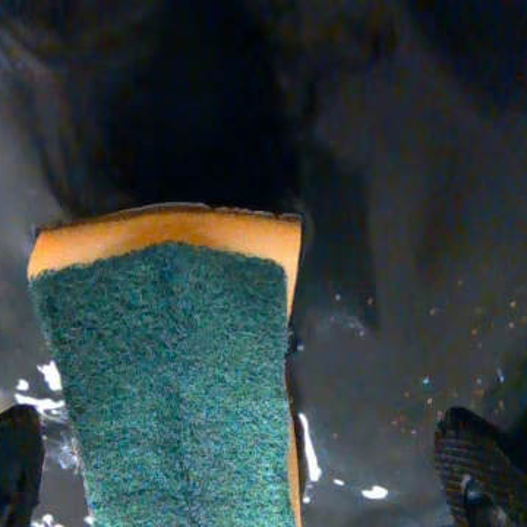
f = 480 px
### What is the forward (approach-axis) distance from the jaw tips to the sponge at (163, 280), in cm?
1.0 centimetres

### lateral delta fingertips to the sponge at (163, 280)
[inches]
0.5 inches left

